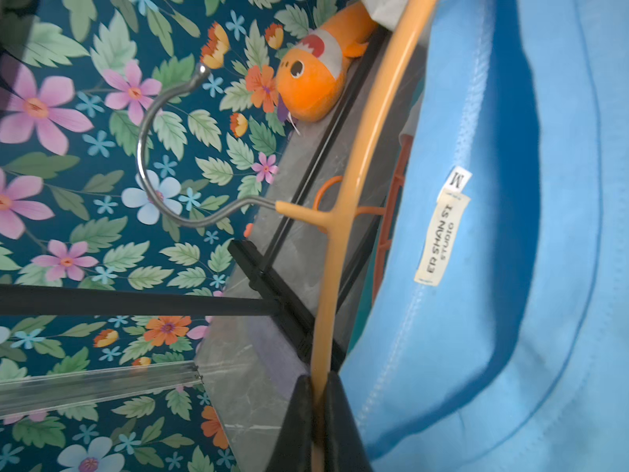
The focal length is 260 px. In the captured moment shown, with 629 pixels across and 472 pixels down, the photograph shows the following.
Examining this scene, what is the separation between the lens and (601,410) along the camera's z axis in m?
0.079

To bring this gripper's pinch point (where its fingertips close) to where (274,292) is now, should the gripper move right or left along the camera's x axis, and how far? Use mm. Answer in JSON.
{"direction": "left", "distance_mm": 68}

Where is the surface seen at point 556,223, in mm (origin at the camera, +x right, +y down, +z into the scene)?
(86, -4, 91)

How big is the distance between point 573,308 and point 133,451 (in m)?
0.642

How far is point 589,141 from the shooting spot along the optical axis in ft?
0.283

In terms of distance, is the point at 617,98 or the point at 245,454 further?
the point at 245,454

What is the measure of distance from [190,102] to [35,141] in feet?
0.642

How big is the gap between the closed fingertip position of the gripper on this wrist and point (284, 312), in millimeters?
310

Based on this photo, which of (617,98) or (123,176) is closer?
(617,98)

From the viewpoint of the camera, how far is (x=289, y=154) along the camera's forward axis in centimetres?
54.2

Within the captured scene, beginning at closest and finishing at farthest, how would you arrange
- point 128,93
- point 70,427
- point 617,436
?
point 617,436 < point 128,93 < point 70,427

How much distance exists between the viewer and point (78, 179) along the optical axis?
0.382 m

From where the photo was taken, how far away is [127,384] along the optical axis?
0.527 metres

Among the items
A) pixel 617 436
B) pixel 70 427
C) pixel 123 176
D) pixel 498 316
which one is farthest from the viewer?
pixel 70 427

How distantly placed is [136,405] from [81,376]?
0.108 metres

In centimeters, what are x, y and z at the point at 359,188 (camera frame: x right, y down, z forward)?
(1.2, -1.2, 7.2)

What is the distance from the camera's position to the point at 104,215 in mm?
418

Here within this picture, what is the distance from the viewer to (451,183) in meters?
0.105

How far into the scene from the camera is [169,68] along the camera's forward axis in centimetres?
39.4

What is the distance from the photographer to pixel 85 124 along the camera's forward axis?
365 mm

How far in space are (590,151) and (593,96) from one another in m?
0.017

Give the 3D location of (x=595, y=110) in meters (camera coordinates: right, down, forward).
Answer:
(0.093, -0.039, 0.084)

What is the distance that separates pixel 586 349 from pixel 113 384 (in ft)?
2.225

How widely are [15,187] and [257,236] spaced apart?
1.108 ft

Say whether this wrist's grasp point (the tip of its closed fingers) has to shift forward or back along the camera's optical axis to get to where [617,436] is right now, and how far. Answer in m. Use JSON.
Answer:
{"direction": "back", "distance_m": 0.019}

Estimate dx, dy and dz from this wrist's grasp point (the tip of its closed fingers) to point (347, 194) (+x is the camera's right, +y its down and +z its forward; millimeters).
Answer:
(6, -62, -22)

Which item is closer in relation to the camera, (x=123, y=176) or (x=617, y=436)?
(x=617, y=436)
